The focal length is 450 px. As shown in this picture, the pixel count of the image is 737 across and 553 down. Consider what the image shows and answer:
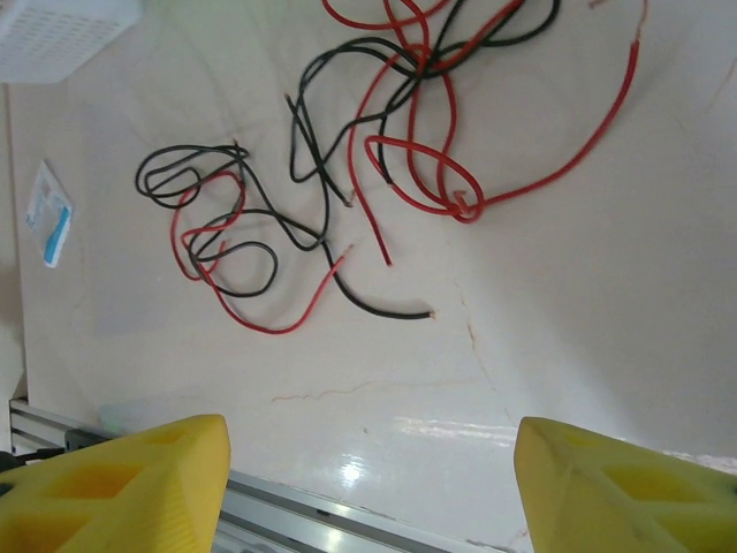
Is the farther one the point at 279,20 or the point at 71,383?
the point at 71,383

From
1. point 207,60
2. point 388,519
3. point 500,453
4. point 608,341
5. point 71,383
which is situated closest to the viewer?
point 608,341

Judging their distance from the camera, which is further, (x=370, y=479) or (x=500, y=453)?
(x=370, y=479)

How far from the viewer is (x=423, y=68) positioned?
0.249m

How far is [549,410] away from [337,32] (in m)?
0.260

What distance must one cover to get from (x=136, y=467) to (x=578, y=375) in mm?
202

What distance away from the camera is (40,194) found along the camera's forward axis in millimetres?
565

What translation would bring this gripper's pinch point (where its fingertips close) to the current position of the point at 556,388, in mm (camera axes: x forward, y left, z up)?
(129, -93, -22)

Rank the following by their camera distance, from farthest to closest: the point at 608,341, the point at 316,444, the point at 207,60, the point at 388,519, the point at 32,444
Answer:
the point at 32,444
the point at 207,60
the point at 316,444
the point at 388,519
the point at 608,341

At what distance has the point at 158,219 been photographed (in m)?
0.424

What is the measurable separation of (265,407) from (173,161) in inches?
9.17

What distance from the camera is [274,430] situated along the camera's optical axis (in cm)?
34.2

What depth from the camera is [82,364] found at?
53.2cm

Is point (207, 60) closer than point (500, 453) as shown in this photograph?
No

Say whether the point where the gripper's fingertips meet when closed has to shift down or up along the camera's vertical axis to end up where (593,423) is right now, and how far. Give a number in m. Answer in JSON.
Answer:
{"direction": "down", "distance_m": 0.036}

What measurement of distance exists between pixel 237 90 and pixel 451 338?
0.829 ft

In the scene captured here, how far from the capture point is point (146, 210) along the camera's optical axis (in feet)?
1.428

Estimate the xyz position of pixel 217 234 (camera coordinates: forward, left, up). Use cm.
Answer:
(36.4, 12.0, 3.4)

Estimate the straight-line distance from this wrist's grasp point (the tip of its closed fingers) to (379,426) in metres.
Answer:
0.201

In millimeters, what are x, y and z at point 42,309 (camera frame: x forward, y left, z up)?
(596, 431, -44)

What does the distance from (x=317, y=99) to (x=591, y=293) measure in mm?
210

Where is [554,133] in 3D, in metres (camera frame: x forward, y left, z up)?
(0.219, -0.092, 0.070)

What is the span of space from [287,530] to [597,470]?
1.071 ft

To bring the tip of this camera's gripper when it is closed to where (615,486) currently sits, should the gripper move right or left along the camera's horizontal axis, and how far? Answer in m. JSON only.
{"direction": "right", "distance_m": 0.035}

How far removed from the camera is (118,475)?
0.238 feet

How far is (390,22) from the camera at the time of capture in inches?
10.58

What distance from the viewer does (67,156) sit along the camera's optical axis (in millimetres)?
534
